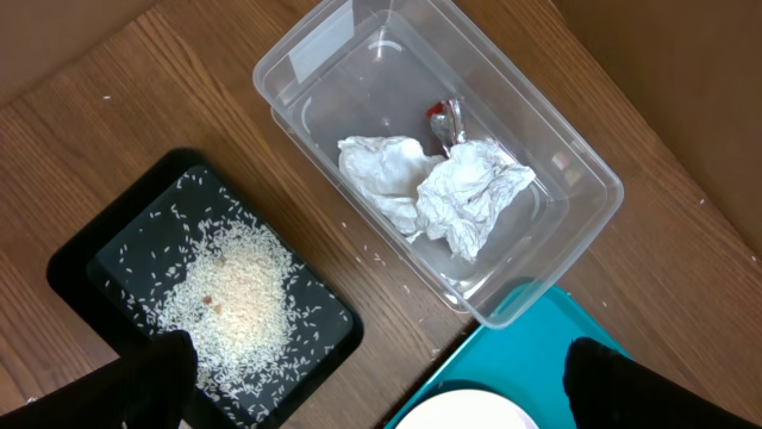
(1) Q: in the tool frame, how should the end effector translate to align with the teal tray seen at (506, 362)?
Solution: Move 14.0 cm right and 26.7 cm down to align with the teal tray seen at (506, 362).
(2) Q: in the tool frame, how should the end effector translate to align with the white plate seen at (474, 409)?
Solution: Move 10.0 cm right and 29.9 cm down to align with the white plate seen at (474, 409).
(3) What is the projected distance from the fingertips to the teal tray seen at (506, 362) along the approach direction?
Solution: Something like 24.6 cm.
